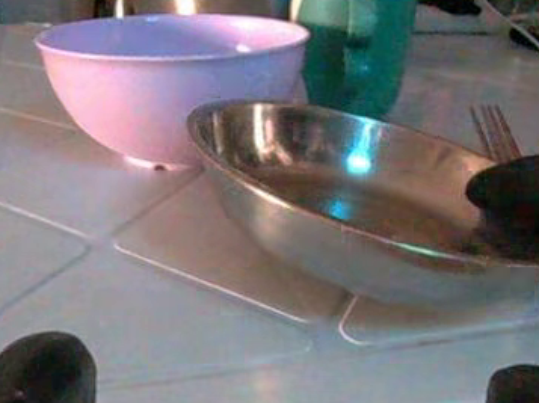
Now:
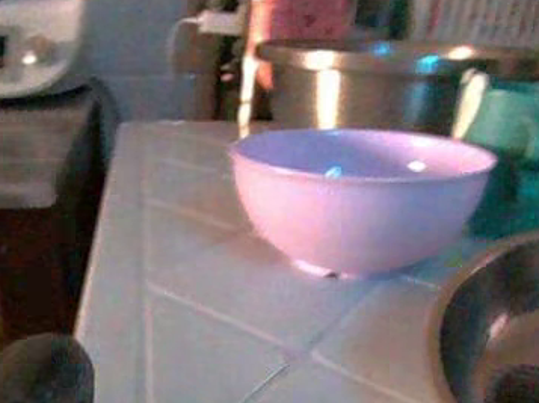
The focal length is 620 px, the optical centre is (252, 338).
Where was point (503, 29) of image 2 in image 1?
out of view
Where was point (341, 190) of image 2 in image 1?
[134, 72]
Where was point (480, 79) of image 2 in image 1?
out of view
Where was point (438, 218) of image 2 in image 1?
[242, 97]
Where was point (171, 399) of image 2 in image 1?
out of view
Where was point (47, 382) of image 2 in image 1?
on the gripper
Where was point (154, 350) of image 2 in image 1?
out of view
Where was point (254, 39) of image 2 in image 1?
out of view
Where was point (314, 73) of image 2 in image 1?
out of view
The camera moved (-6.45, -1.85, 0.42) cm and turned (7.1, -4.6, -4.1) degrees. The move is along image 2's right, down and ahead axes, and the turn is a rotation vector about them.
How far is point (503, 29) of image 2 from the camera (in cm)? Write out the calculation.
In image 1: out of view, so can't triangulate
Depth by eye ≈ 80.1 cm
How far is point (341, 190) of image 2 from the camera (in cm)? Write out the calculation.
In image 1: (134, 72)
Lens distortion: small
Without the rotation = (134, 72) rotated by (-7.1, 4.6, 4.1) degrees = (204, 156)
Shift in x = 204 − 341 = -137 px
Pixels from centre = 204 − 252 = -48 px
Depth = (focal length × move right − pixels from centre × move ahead) / shift = (620 × (-6.45) − (-48) × 0.42) / (-137) = (-3999 − (-20.16)) / (-137) = -3978.84 / (-137) = 29.0 cm
